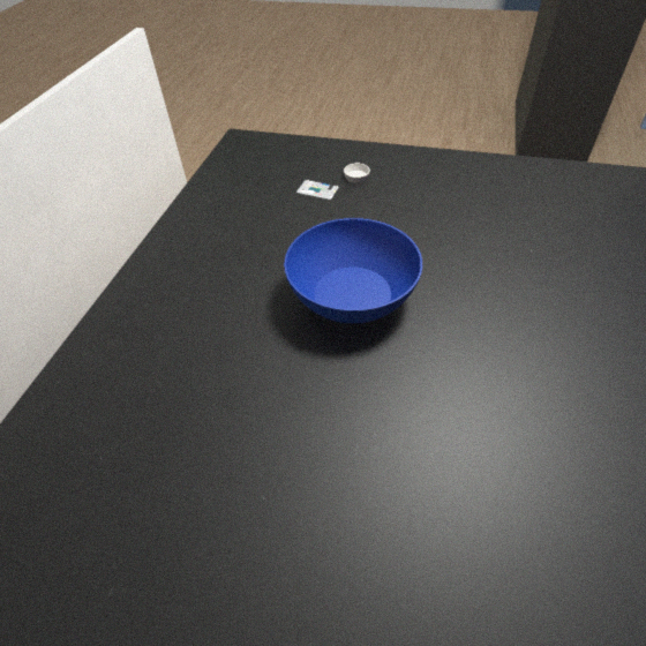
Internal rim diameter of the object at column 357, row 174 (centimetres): 5.8
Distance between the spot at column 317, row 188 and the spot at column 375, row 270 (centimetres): 31.6
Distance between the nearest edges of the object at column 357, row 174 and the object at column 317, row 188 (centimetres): 3.3
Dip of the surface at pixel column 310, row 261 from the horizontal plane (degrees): 55
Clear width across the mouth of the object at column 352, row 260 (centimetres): 23.3
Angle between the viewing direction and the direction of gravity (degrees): 41
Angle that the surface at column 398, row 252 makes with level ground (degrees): 63
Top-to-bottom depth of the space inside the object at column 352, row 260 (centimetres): 8.1
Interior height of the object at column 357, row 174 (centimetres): 1.6
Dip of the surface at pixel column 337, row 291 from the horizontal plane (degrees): 0
